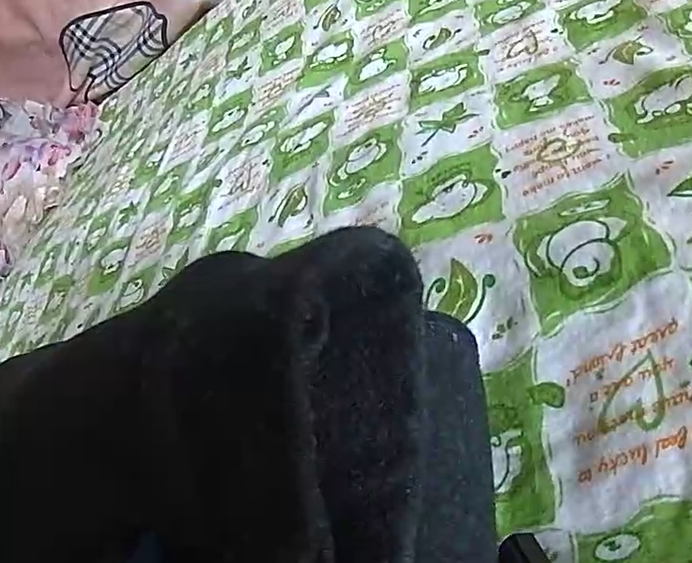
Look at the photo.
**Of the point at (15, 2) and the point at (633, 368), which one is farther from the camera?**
The point at (15, 2)

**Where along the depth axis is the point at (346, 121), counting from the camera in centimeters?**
28.5 centimeters

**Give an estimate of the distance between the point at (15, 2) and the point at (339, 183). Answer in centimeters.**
55.7 centimeters

